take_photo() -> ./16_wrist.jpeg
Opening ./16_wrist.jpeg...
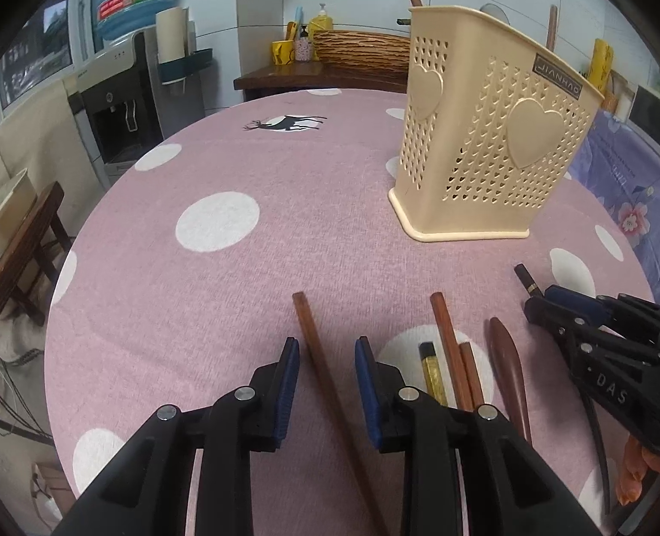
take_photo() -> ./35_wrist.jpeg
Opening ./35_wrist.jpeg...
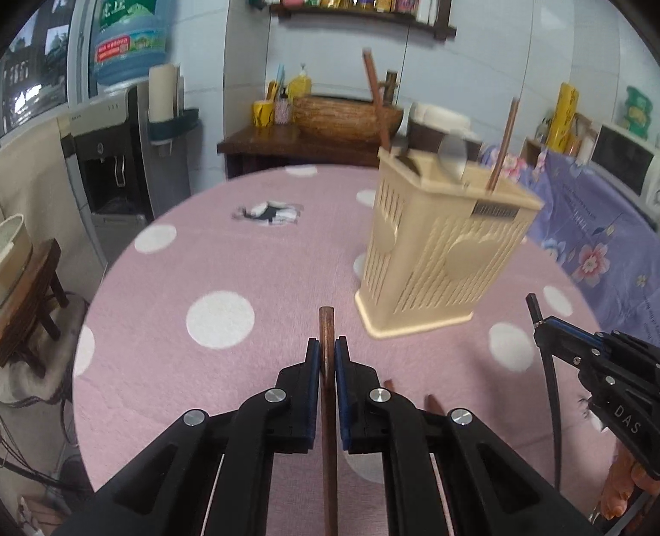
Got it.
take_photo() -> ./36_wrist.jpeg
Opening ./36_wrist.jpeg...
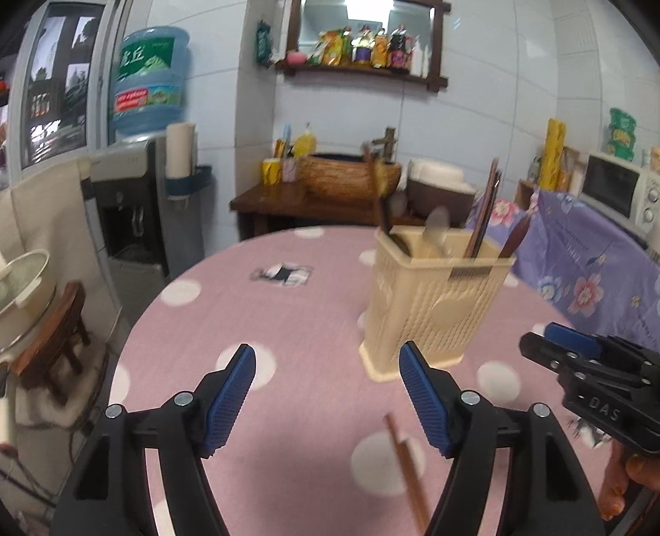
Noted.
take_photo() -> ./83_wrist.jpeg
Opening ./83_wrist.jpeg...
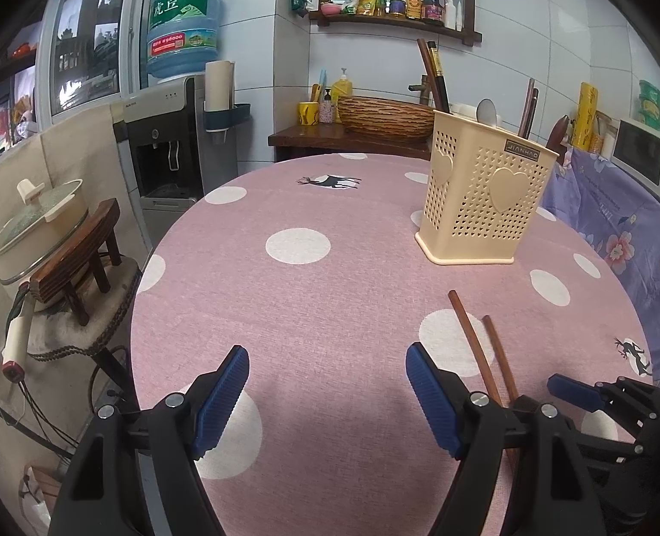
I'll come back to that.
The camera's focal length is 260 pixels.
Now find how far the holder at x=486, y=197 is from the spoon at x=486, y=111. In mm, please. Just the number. 100
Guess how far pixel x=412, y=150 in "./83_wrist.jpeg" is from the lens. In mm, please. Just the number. 729
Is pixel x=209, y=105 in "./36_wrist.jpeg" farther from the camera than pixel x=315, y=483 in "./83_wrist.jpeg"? yes
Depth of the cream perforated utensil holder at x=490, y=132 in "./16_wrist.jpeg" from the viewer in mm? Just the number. 110
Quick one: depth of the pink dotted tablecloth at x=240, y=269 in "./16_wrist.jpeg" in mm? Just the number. 158
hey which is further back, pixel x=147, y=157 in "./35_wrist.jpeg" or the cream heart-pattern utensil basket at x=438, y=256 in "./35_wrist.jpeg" pixel x=147, y=157 in "./35_wrist.jpeg"
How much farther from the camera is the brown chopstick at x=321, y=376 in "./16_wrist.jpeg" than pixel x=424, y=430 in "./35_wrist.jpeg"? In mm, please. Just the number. 59
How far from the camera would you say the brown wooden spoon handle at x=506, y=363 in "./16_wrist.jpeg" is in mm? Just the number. 111
